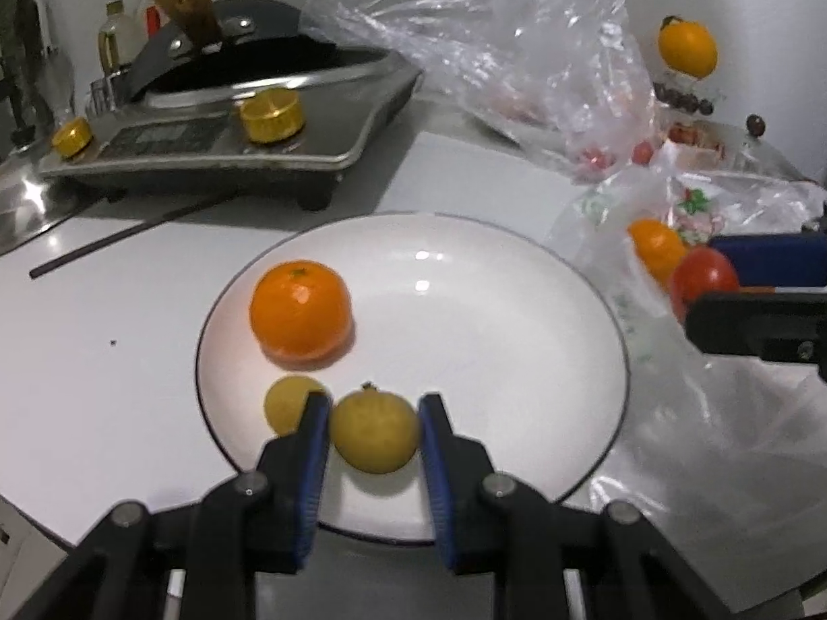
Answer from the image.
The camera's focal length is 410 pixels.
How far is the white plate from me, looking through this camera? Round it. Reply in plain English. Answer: Looks like 20 centimetres.
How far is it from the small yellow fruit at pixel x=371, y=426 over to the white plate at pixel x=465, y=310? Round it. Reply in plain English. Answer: It comes to 11 centimetres.
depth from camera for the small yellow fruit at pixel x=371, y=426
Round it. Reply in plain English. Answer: Estimated at 10 centimetres.
